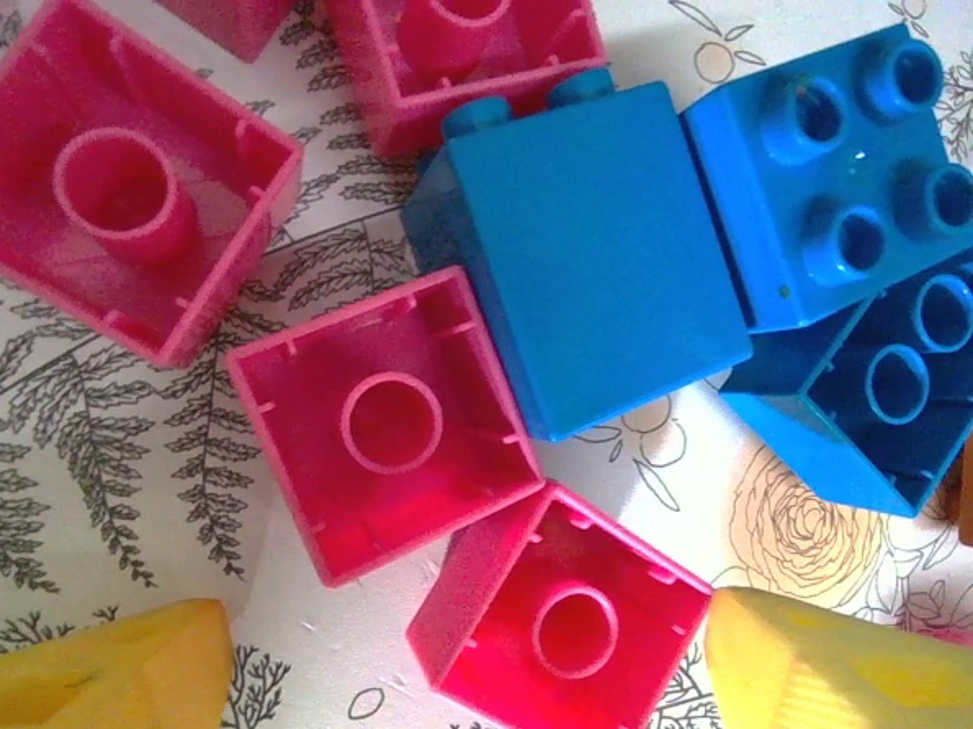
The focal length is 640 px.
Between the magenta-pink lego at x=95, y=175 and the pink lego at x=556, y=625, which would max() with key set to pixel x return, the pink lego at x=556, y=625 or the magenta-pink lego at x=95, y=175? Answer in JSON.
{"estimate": "the pink lego"}
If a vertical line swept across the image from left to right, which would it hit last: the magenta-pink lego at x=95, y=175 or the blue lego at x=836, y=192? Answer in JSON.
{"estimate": "the blue lego"}
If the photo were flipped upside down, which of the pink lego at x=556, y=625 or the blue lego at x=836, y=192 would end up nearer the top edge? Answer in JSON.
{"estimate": "the pink lego"}
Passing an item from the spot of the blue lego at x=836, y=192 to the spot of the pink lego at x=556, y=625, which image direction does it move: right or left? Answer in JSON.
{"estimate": "left"}
